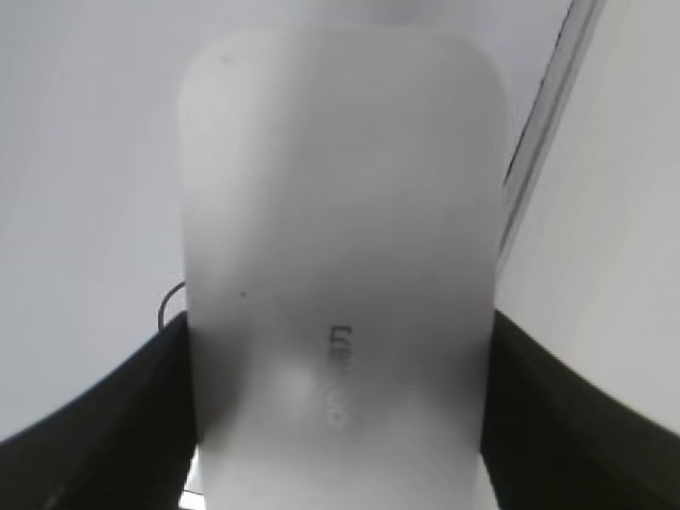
> Could you estimate how far the surface at [278, 272] is from the camera? In centimeters, please. Roughly is fine. Spell it out.
Ten centimetres.
> Estimate the camera's range to the surface at [567, 194]. In centimeters, please. Roughly is fine. Spell it out.
Thirty-two centimetres.
> Seen from the camera, which is farther off, the surface at [89, 201] or the eraser located at [341, 276]?
The surface at [89, 201].
> Could you estimate how far the surface at [149, 310] is from the camera? In centimeters, please. Roughly is fine. Spell it out.
Thirty-one centimetres.
> What distance separates the surface at [567, 194] from the eraser located at [341, 276]? In centimeters, please. Roughly is fine. Spell it out.
Twenty-six centimetres.
